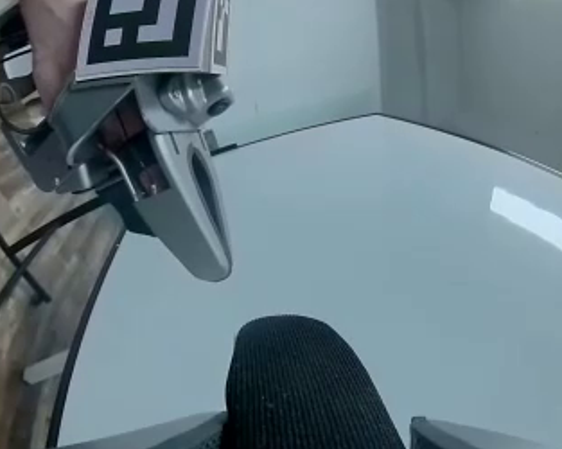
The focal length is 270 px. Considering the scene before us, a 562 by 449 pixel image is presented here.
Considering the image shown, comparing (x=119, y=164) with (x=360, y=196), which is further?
(x=360, y=196)

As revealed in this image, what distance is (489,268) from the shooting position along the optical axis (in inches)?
9.30

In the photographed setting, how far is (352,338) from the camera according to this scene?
213 millimetres

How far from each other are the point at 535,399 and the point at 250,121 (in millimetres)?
2047

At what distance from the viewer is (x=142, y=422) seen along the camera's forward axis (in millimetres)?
191

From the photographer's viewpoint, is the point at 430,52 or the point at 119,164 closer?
the point at 119,164

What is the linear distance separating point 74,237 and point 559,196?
2.135 metres

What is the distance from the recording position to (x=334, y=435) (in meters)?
0.074

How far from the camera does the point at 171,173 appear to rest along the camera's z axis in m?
0.142

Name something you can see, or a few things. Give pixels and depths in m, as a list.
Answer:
- eraser (307,431): 0.077 m
- board (467,288): 0.223 m

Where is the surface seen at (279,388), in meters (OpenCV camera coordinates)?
(-0.002, 0.066, 0.097)

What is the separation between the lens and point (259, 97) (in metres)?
1.893

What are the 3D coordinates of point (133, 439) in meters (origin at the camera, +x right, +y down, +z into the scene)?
(-0.046, 0.059, 0.061)

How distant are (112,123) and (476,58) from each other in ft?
8.974

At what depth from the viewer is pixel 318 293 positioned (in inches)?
10.65

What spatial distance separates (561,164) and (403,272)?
2.268m

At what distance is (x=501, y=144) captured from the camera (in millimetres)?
1855

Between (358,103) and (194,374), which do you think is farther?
(358,103)
